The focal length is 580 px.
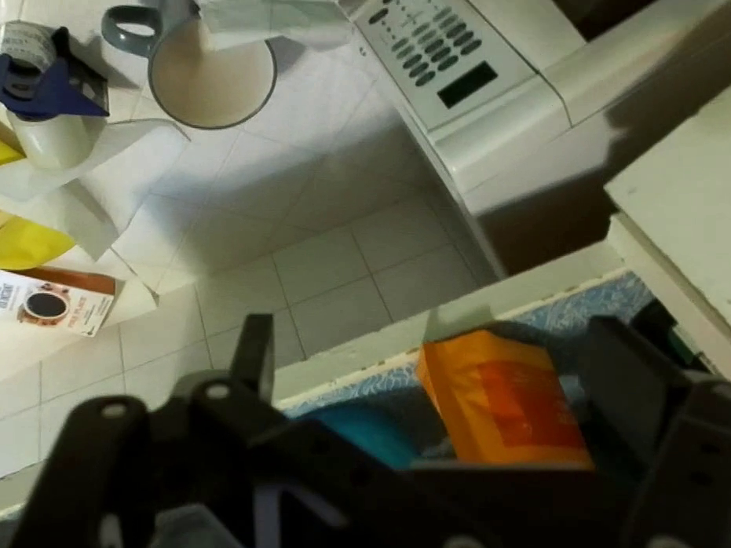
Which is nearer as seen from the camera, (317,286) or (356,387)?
(356,387)

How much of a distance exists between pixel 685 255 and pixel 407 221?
491 mm

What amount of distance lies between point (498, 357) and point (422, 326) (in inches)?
1.74

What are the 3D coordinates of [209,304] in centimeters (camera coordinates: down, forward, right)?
(3.9, 72.5, -20.1)

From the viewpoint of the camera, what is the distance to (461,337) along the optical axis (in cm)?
31.6

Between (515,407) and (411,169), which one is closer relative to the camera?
(515,407)

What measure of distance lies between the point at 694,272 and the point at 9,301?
2.219 feet

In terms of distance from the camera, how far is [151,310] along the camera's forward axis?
736 millimetres

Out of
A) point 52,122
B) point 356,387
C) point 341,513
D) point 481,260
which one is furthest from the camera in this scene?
point 481,260

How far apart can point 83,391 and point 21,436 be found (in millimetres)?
87

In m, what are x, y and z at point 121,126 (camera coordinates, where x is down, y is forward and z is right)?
(-0.141, 0.532, -0.233)

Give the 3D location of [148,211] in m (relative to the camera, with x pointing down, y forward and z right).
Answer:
(-0.071, 0.635, -0.247)

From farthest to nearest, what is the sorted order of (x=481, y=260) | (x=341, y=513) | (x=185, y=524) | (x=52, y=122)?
1. (x=481, y=260)
2. (x=52, y=122)
3. (x=185, y=524)
4. (x=341, y=513)

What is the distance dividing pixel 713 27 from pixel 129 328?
667mm

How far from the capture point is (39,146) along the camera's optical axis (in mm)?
478

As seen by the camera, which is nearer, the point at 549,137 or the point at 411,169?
the point at 549,137

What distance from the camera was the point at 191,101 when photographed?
1.534 feet

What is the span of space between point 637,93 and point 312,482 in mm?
370

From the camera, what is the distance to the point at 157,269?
710 mm

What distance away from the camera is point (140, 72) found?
0.514m

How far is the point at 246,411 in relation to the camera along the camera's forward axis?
108 mm

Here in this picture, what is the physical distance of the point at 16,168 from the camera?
492 mm

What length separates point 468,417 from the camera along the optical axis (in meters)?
0.290
